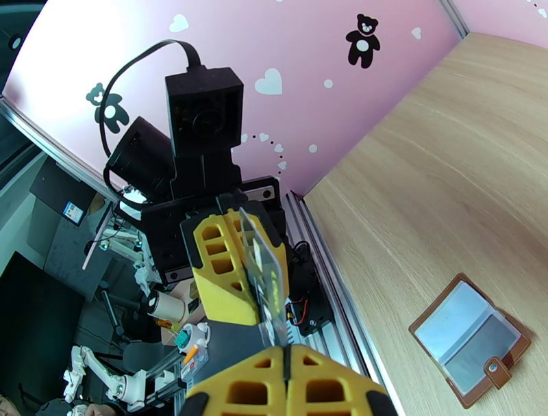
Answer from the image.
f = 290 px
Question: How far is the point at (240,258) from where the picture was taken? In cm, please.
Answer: ~14.5 cm

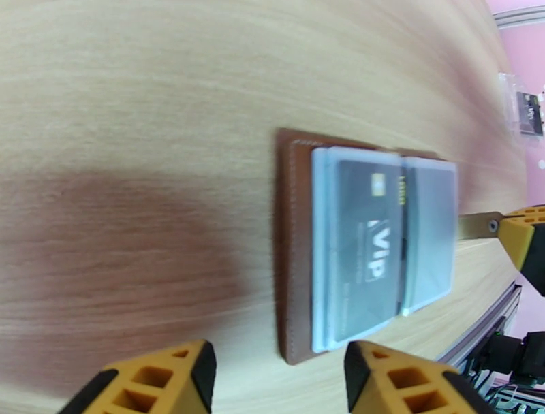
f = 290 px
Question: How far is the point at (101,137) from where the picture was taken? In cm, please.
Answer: ~8.4 cm

